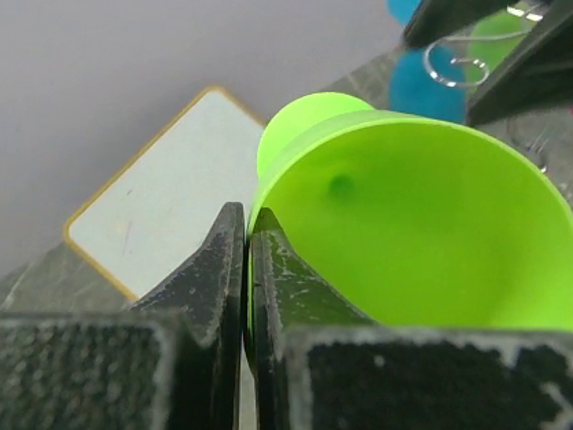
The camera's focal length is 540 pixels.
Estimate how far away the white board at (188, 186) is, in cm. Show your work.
Actual span ≈ 29.3 cm
Opposite edges: (101, 271), (258, 121)
Span in the image = √((258 - 101)² + (271 - 121)²) = 217 px
Distance from the camera = focal length · actual span / span in the image = 540 · 29.3 / 217 = 72.9 cm
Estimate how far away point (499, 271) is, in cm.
14.9
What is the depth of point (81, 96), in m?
0.701
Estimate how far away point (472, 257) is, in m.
0.155
